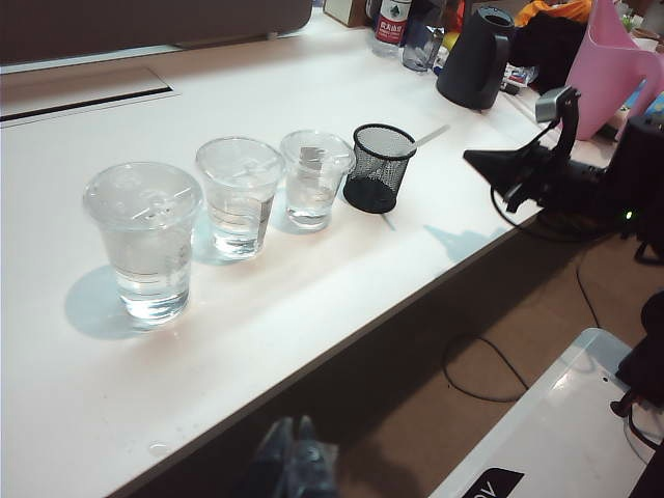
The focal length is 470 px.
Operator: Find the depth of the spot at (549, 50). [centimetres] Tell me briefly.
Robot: The camera is separated from the spot at (549, 50) by 112.1 cm.
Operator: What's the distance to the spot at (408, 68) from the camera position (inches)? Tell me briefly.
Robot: The distance between the lens and the spot at (408, 68) is 44.5 in.
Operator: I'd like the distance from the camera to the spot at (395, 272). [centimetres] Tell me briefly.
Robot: From where the picture was taken, the spot at (395, 272) is about 61.6 cm away.
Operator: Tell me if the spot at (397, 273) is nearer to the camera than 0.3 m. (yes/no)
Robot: no
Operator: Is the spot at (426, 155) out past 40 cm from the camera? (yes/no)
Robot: yes
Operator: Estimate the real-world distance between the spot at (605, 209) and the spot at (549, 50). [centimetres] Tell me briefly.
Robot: Taking depth into account, the spot at (605, 209) and the spot at (549, 50) are 78.1 cm apart.
